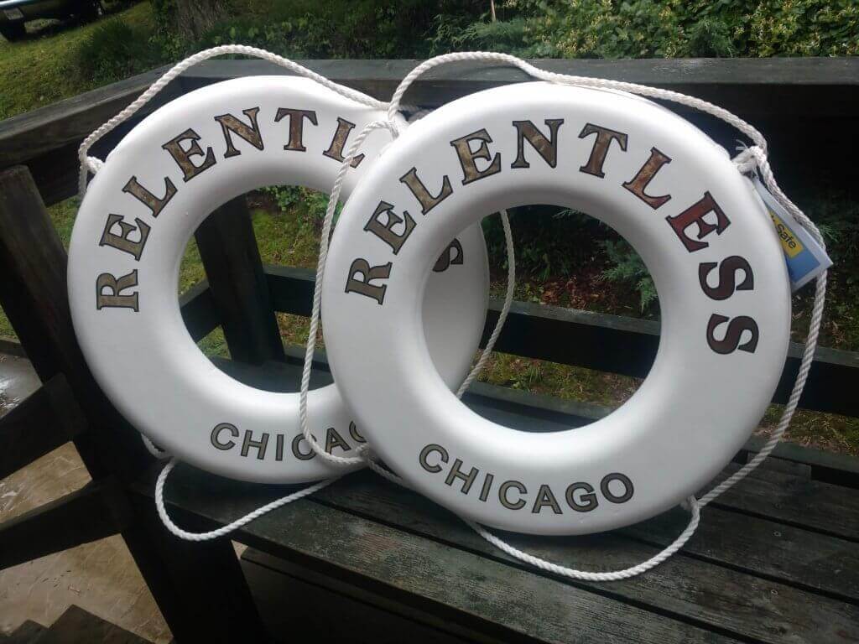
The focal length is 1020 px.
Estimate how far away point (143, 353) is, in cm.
148.5
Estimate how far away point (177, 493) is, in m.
1.608
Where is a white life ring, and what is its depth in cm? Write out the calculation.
Position in the image: (676, 251)
Opposite edges: (387, 464), (731, 165)
Size in pixels = sqrt((731 - 387)^2 + (464 - 165)^2) = 456 px
Physical size ≈ 58.9 cm
Distance from the camera = focal length * physical size / size in pixels = 1020 * 58.9 / 456 = 131.8 cm
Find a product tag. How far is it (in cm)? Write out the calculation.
Position in the image: (793, 241)
Opposite edges: (755, 174), (814, 277)
Size in pixels = sqrt((814 - 755)^2 + (277 - 174)^2) = 119 px
Physical size ≈ 15.0 cm
Distance from the camera = focal length * physical size / size in pixels = 1020 * 15.0 / 119 = 128.6 cm
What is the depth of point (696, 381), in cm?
131.1
